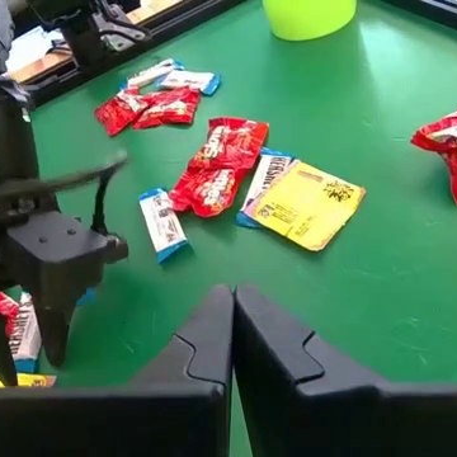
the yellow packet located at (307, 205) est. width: 7.2cm
